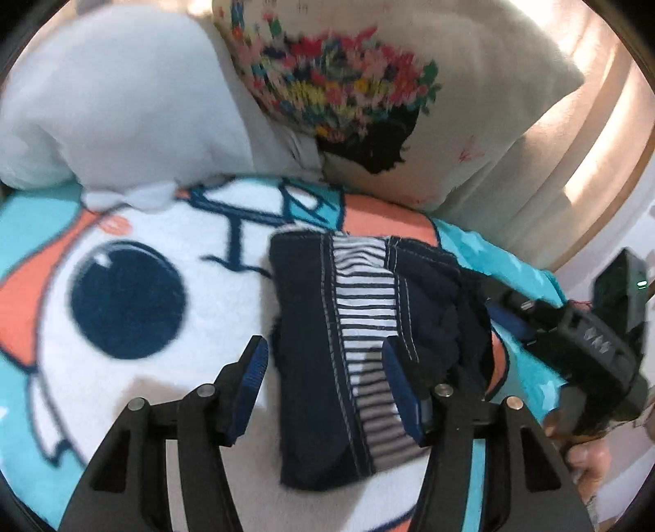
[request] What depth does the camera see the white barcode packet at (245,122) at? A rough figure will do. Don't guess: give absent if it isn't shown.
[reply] absent
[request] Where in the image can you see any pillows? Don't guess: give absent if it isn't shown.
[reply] (471,123)
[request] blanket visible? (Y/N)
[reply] Y
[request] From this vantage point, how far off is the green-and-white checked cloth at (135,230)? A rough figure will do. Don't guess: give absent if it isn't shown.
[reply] absent
